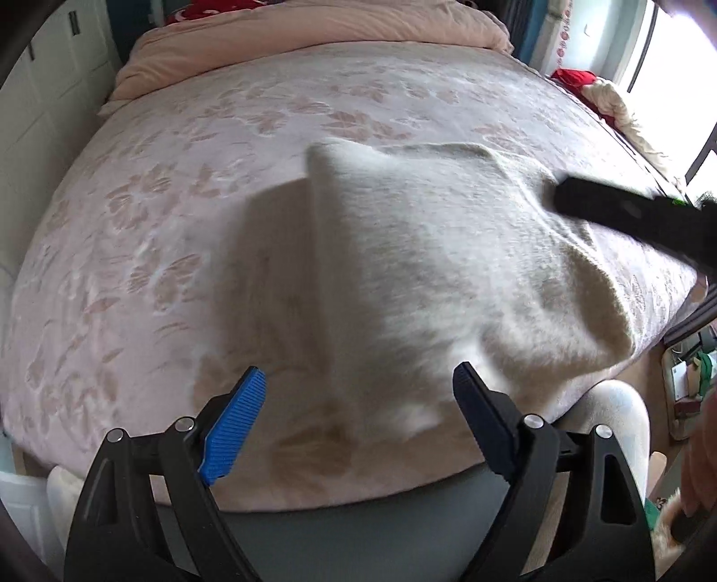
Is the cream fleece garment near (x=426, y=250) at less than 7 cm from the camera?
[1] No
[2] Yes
1

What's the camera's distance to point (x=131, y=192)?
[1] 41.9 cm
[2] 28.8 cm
2

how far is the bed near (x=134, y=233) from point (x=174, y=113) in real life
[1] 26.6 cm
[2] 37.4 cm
2

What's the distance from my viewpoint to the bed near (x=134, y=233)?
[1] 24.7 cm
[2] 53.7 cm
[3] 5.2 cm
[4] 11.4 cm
1

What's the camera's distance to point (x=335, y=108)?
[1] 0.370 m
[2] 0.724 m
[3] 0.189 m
1

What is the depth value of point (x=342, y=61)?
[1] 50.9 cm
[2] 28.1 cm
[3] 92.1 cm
1

